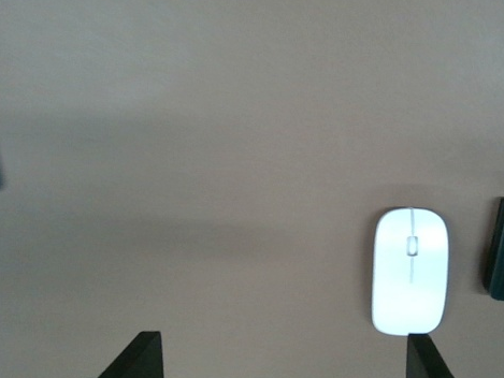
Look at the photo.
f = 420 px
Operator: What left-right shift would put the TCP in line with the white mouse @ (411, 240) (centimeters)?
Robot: right by 8.7
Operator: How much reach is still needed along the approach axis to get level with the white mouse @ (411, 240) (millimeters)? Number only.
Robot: 156
